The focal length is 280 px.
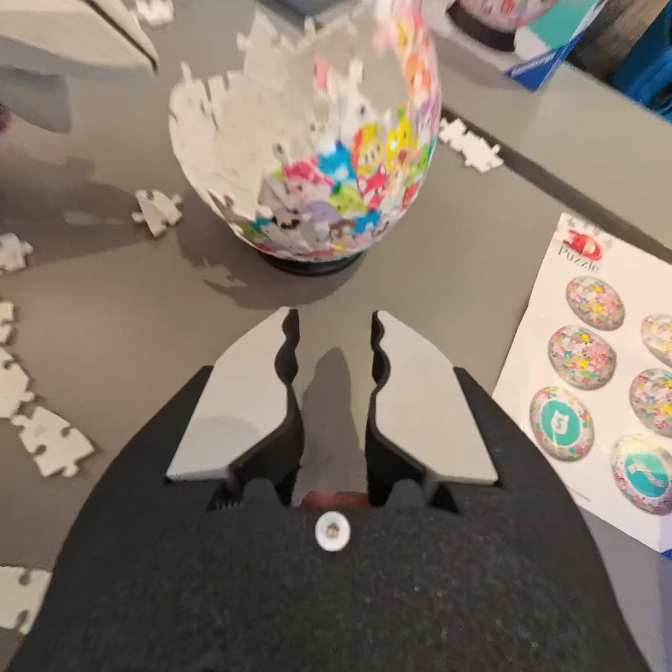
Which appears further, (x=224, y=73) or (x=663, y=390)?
(x=224, y=73)

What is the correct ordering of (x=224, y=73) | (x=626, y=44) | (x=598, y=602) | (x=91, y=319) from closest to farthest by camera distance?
(x=598, y=602), (x=91, y=319), (x=224, y=73), (x=626, y=44)

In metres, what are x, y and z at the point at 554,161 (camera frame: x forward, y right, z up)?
(0.257, 0.199, 0.159)

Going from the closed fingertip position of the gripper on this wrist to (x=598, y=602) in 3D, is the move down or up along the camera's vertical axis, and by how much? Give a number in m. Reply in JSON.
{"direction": "down", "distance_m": 0.053}

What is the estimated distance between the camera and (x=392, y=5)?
0.10 meters

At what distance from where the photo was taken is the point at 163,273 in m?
0.19

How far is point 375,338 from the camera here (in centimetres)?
12.5

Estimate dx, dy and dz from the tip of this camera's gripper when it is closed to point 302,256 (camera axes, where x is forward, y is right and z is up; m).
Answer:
(0.004, -0.017, 0.031)

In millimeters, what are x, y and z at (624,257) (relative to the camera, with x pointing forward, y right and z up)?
(228, 234, 64)

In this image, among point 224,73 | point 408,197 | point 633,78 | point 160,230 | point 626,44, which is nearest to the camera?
point 408,197

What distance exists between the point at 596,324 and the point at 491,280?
8.1cm

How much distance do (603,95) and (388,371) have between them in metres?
0.42

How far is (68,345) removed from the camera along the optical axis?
0.563 feet

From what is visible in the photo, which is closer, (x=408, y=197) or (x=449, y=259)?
(x=408, y=197)

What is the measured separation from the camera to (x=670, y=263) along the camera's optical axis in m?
0.23

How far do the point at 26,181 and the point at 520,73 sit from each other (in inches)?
17.45

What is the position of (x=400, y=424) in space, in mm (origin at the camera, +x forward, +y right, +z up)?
(73, 17, -23)

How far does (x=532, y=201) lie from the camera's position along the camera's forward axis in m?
0.24

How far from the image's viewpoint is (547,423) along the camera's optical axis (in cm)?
18.1

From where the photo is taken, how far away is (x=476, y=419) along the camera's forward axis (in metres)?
0.07

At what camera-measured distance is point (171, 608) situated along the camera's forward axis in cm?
4.1

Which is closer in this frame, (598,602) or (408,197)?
(598,602)

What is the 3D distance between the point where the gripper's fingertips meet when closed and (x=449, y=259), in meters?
0.12

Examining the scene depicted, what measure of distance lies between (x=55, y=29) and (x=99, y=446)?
0.18 meters

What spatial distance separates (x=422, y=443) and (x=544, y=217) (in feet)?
0.85

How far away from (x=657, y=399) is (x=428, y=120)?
0.23 m

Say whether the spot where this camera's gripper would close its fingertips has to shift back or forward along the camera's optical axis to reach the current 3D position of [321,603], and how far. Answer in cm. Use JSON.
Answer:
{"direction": "back", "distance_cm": 10.2}
